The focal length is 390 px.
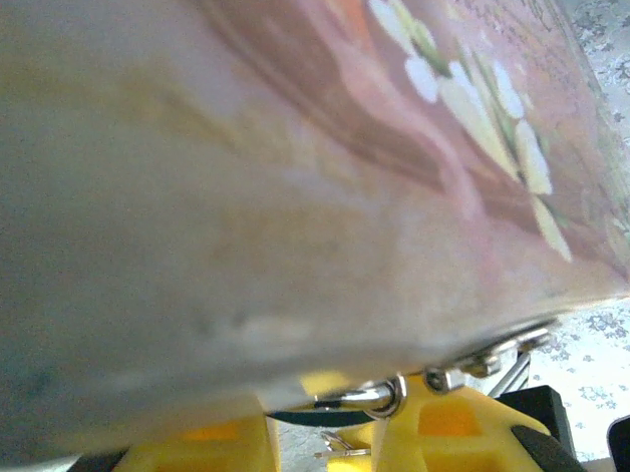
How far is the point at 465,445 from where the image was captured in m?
0.058

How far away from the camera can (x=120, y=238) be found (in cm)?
4.9

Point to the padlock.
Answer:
[315,417]

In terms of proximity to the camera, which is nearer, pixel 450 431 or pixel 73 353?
pixel 73 353

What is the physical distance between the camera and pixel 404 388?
0.248 feet

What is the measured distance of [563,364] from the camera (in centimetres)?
56.6

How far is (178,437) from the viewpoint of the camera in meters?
0.060

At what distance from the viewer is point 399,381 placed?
0.078m

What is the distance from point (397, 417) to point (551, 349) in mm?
622

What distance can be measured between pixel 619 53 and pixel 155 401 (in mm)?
615

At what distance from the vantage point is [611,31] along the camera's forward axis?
47.0cm

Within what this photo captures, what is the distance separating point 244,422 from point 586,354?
632 mm

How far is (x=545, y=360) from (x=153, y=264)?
0.669m

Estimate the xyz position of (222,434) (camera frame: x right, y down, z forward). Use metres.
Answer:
(-0.014, 0.031, 0.061)

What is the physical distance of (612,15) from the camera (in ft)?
1.532

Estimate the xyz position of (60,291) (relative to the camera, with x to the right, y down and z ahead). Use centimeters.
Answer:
(-3.0, 0.7, 4.6)
